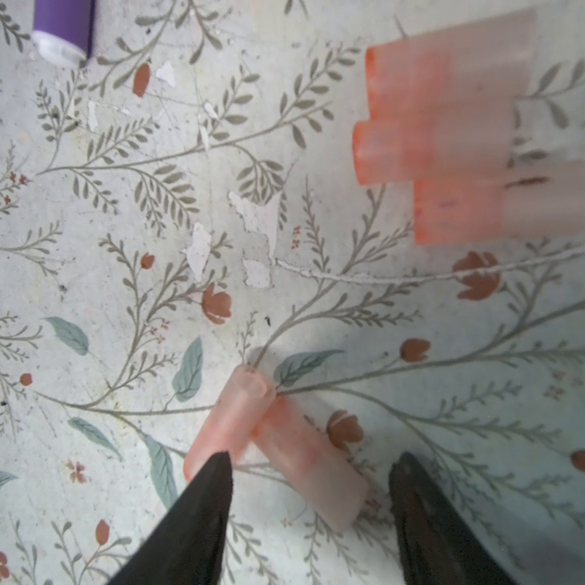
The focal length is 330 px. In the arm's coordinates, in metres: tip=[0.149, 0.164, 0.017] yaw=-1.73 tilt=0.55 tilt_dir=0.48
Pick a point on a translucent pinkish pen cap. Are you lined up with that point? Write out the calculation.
Translucent pinkish pen cap: at (316, 468)
Where the gripper would land: (316, 462)
Gap right in the image: about 0.000 m
Gap up in the image: about -0.001 m
Image right, in the arm's axes = (cos(yaw), sin(yaw)) = (cos(-1.73), sin(-1.73)) = (-0.159, -0.987)
Image up, in the arm's axes = (-sin(yaw), cos(yaw)) = (0.987, -0.159)
Move = gap right * image right + gap up * image up = 0.000 * (-0.159, -0.987) + (-0.001) * (0.987, -0.159) = (-0.001, 0.000) m
Target = tip + move = (0.149, 0.164) + (-0.001, 0.000) = (0.148, 0.164) m
Distance to move = sqrt((-0.001)^2 + 0.000^2) = 0.001 m
Lined up (within 0.02 m)? 0.001 < 0.02, so yes
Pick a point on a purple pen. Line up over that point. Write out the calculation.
Purple pen: at (65, 29)
Where the gripper would land: (316, 462)
Gap right in the image: about -0.087 m
Gap up in the image: about 0.133 m
Image right, in the arm's axes = (cos(yaw), sin(yaw)) = (cos(-1.73), sin(-1.73)) = (-0.159, -0.987)
Image up, in the arm's axes = (-sin(yaw), cos(yaw)) = (0.987, -0.159)
Move = gap right * image right + gap up * image up = -0.087 * (-0.159, -0.987) + 0.133 * (0.987, -0.159) = (0.145, 0.065) m
Target = tip + move = (0.149, 0.164) + (0.145, 0.065) = (0.294, 0.229) m
Distance to move = sqrt(0.145^2 + 0.065^2) = 0.159 m
Lined up to begin with (within 0.02 m)? 0.159 >= 0.02, so no
